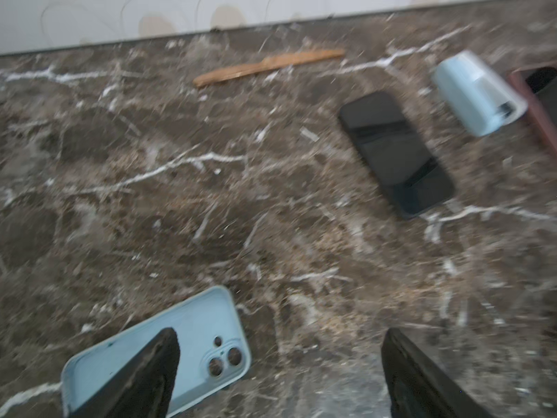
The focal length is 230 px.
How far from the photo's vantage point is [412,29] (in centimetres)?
35.5

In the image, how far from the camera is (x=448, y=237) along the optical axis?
246 millimetres

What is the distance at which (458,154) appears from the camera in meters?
0.281

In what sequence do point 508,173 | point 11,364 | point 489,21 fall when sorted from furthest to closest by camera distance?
point 489,21, point 508,173, point 11,364

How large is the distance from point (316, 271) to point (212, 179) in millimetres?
148

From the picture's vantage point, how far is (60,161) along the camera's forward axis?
27.6 cm

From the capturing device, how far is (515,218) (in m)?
0.253

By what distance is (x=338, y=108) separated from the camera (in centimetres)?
30.4

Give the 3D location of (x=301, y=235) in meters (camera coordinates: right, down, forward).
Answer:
(0.024, 0.026, 0.247)

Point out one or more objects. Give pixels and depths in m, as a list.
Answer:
- phone case [197,336]: 0.212 m

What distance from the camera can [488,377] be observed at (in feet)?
0.667

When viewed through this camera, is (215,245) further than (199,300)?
Yes

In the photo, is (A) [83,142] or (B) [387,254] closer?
(B) [387,254]

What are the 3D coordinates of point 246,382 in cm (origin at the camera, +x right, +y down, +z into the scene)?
(-2.8, 14.1, 20.3)

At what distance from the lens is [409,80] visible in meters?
0.321

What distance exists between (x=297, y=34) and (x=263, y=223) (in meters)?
0.280

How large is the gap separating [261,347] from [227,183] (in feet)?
0.523

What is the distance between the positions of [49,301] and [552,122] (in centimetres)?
59.1
